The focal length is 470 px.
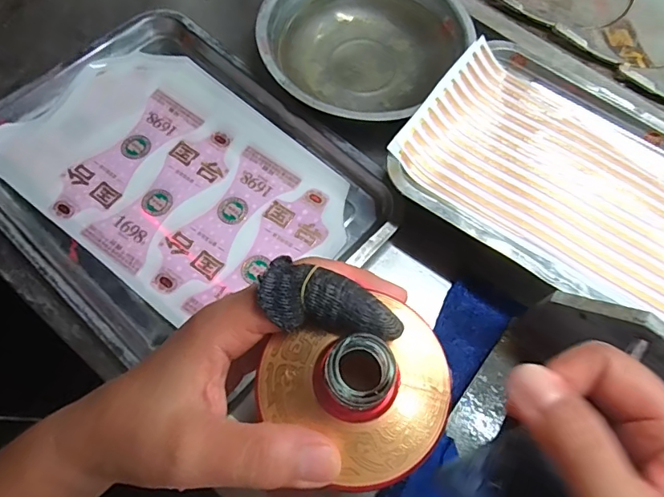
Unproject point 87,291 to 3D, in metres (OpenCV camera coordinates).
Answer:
(-0.193, 0.034, 0.380)

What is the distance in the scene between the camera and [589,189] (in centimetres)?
39.0

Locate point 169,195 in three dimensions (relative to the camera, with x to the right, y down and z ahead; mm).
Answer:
(-145, -48, 426)

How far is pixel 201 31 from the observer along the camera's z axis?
0.481 metres

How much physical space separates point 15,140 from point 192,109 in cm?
16.0

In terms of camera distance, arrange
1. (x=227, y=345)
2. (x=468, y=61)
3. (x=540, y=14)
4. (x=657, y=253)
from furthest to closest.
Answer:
(x=540, y=14) > (x=468, y=61) > (x=657, y=253) > (x=227, y=345)

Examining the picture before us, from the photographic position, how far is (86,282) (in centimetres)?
38.5

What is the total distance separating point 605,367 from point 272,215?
0.970ft

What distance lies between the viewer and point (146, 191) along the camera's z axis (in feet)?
1.401

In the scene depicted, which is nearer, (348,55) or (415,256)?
(415,256)

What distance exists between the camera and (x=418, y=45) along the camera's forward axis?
48.3cm

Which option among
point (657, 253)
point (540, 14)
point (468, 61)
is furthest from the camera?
point (540, 14)

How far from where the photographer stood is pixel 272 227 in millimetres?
415

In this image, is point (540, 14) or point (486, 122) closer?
point (486, 122)

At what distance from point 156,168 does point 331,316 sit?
309mm

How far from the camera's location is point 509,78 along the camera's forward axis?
1.371 ft

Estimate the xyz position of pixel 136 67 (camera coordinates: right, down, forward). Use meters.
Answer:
(-0.197, -0.183, 0.482)

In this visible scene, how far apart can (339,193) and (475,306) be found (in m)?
0.154

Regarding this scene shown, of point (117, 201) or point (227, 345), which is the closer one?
point (227, 345)

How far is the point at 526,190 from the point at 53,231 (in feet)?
1.313

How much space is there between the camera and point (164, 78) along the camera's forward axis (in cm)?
47.7

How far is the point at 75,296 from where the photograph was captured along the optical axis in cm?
37.3

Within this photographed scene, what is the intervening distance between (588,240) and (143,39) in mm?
460
